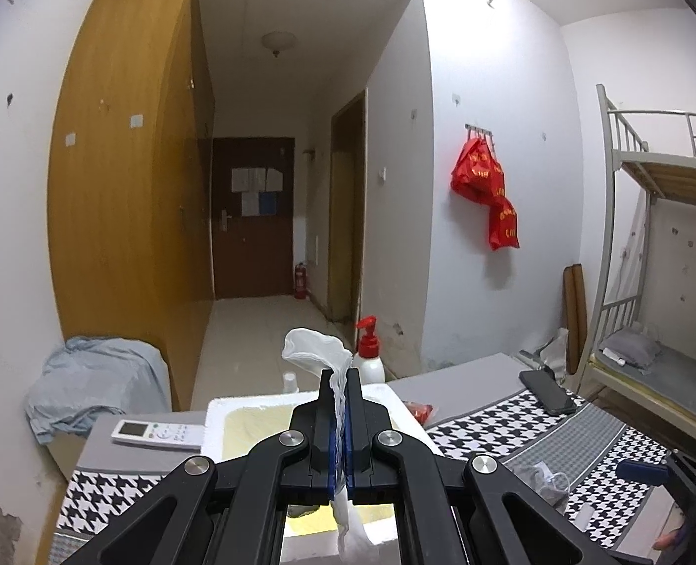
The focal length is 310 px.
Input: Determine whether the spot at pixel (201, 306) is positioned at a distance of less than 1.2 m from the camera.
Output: No
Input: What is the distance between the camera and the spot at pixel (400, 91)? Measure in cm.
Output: Its depth is about 154.5 cm.
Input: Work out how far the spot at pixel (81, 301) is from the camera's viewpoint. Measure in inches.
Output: 39.8 in.
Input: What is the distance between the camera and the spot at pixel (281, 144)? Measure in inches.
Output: Looks like 139.4 in.
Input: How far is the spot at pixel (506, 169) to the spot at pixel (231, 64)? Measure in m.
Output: Best guess: 2.577 m.
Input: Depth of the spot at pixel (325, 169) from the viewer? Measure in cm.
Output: It's 295.7 cm away.
